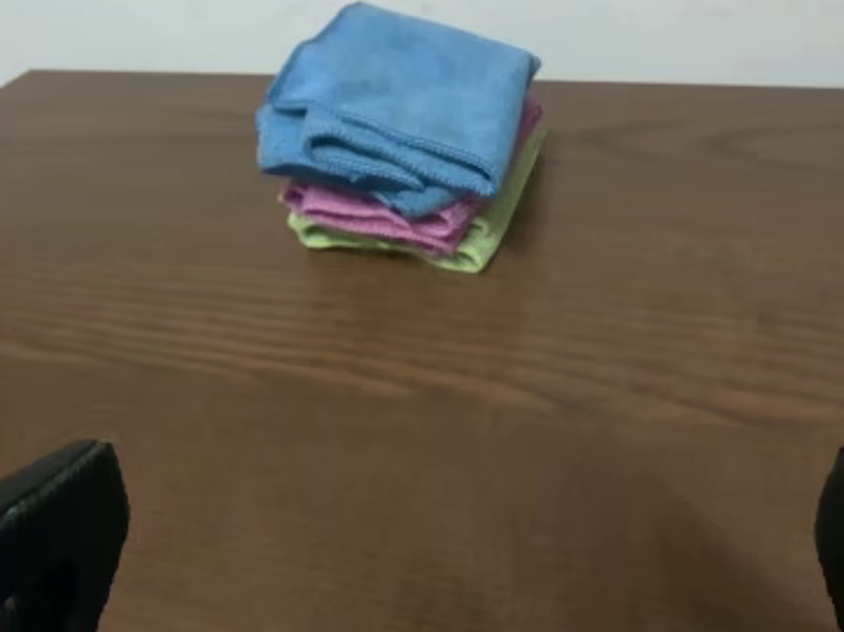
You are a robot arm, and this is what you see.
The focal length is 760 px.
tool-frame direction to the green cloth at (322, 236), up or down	down
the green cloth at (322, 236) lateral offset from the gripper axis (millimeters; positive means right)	-80
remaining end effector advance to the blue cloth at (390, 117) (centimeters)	28.6
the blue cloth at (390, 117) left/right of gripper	left
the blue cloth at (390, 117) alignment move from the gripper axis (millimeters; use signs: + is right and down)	(-37, 50)
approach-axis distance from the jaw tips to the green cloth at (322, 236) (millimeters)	306
